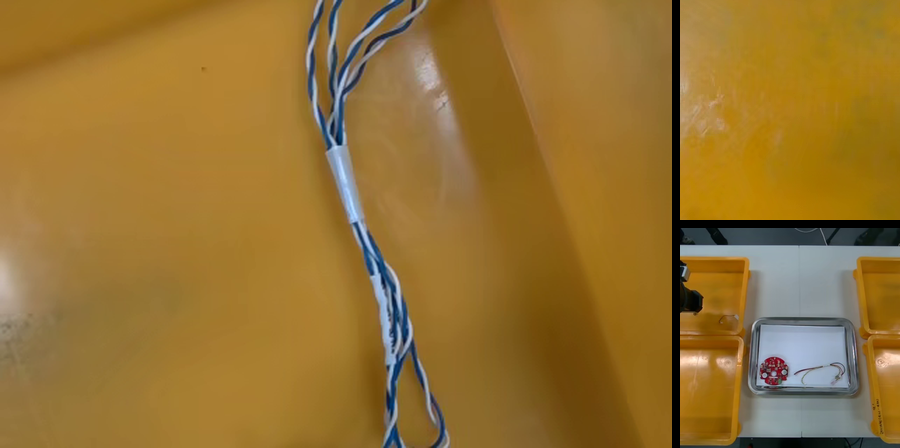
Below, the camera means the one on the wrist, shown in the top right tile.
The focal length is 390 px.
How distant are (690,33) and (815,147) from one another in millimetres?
61

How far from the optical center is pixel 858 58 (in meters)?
0.145

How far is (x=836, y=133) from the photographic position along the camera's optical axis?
0.144 m

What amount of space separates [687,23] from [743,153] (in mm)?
50

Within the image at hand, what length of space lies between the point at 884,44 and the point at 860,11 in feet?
0.048

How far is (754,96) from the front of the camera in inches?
5.58

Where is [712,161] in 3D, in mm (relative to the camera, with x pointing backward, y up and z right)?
(-140, -19, -29)

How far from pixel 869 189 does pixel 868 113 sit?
0.092 feet

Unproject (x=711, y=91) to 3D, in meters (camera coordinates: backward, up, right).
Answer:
(-0.141, 0.006, -0.028)

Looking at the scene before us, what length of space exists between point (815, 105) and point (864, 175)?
0.032 meters

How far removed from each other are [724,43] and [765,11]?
0.73 inches

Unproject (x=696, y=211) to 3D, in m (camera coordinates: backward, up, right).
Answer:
(-0.139, -0.038, -0.035)

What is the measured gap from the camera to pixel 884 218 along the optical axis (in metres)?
0.144

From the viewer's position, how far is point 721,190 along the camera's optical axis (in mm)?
140

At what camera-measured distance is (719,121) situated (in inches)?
5.54

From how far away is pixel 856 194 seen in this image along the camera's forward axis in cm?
14.4

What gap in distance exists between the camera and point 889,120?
0.145 m

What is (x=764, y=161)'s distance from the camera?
0.465 feet
